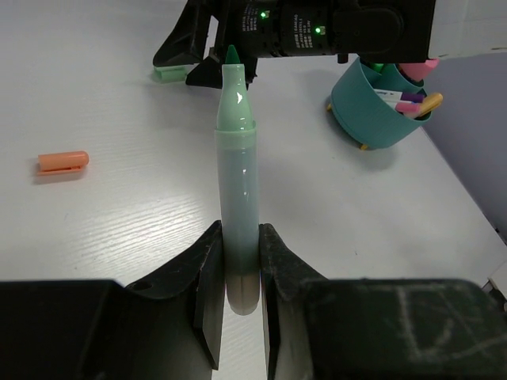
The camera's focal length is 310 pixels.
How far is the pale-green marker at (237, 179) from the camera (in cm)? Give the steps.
Actual size ≈ 1.4 cm
Edges: (218, 180), (257, 179)
Size in the image = √((257 − 218)² + (180 − 179)²) = 39 px
Distance from the camera = focal length × actual size / size in the image = 310 × 1.4 / 39 = 11.1 cm
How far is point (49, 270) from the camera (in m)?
0.249
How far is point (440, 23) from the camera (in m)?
0.234
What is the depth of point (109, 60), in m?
0.378
